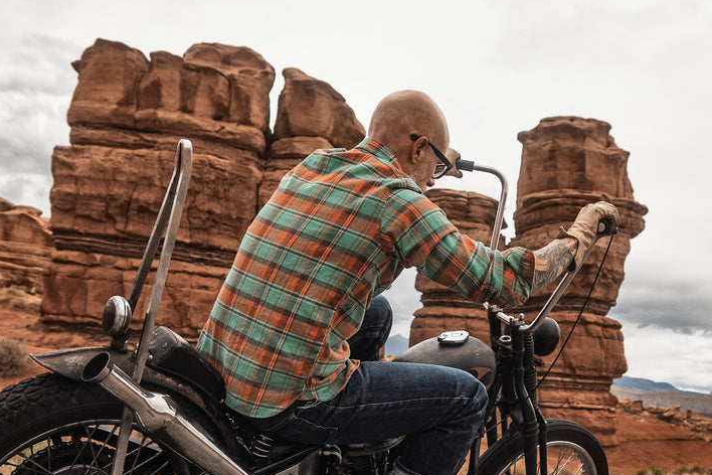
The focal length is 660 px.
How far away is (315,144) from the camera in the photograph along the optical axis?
28.7 m

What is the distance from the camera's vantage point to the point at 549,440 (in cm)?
319

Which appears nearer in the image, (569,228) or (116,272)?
(569,228)

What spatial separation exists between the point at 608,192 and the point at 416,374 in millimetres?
29070

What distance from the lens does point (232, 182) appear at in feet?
92.6

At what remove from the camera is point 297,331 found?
230cm

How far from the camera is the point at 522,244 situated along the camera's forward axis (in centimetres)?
2990

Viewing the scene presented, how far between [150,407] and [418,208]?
42.2 inches

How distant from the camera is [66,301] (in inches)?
1089

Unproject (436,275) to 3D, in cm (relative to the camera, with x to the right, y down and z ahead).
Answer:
(30, 14, 243)

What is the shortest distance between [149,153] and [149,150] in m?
0.19

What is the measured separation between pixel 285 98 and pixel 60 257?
10.8 m

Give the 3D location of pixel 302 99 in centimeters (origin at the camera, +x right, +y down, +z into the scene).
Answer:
(-199, -563, 2981)

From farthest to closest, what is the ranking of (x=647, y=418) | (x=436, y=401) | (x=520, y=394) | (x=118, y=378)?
(x=647, y=418), (x=520, y=394), (x=436, y=401), (x=118, y=378)

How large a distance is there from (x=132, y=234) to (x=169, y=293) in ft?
11.2

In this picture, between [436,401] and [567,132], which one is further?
[567,132]

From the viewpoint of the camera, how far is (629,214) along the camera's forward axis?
95.9 ft

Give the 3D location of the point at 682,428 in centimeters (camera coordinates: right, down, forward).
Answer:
(1792, 1040, 3314)

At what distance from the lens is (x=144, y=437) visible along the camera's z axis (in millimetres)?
2398

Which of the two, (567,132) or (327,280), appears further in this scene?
(567,132)

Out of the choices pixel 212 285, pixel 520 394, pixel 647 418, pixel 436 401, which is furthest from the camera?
pixel 647 418

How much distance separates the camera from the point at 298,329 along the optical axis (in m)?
2.30

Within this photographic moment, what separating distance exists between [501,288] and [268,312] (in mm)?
825
